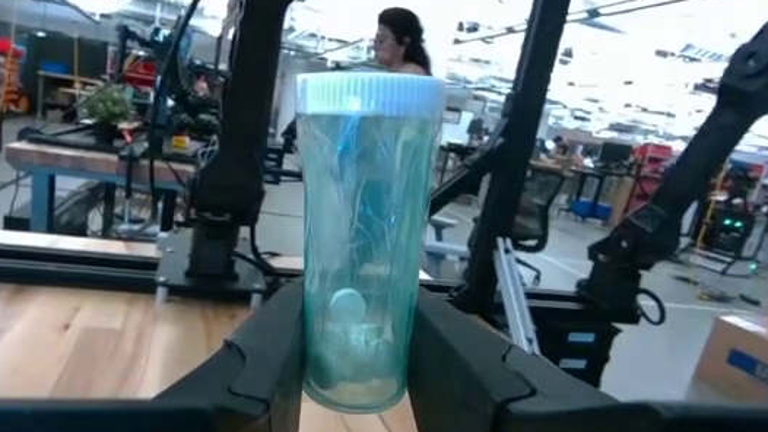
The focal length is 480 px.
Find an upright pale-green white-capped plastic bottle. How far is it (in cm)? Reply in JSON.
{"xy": [355, 237], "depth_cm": 8.6}
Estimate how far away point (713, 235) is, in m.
4.532
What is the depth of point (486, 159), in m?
0.599
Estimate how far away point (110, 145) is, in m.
1.627
